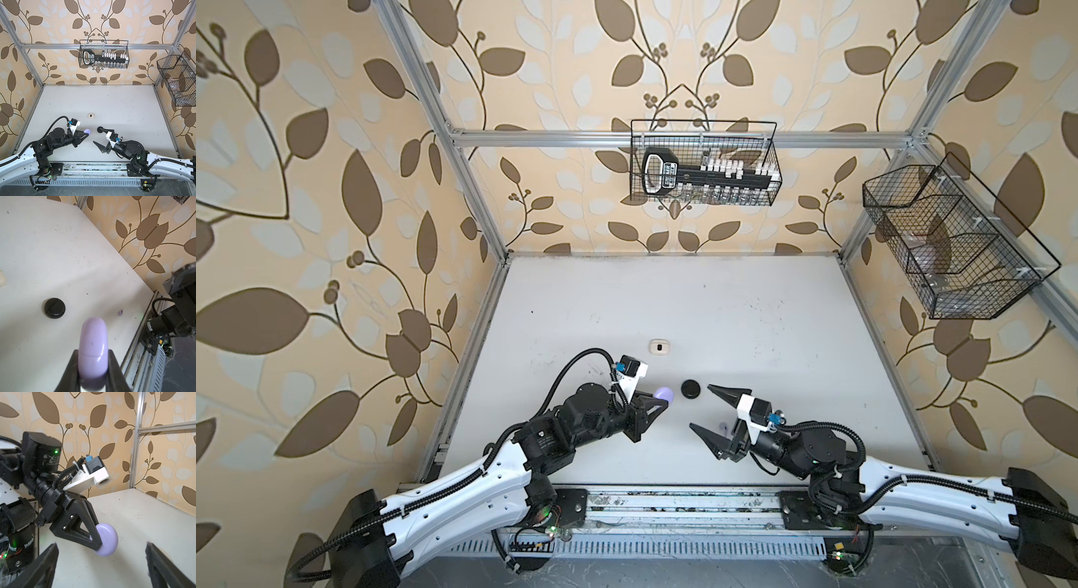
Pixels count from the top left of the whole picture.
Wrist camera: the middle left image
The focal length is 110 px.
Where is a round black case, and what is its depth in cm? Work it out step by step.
Position in the image: (54, 308)
Endpoints: (43, 308), (65, 308)
Apparent size = 65 - 43 = 22 px
Actual size ~ 4.9 cm
Distance from the camera = focal length * actual size / apparent size = 110 * 4.9 / 22 = 24.5 cm
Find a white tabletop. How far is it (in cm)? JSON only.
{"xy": [21, 238], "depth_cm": 34.0}
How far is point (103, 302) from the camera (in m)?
0.38
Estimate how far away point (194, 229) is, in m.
0.49
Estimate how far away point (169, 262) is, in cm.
58.8
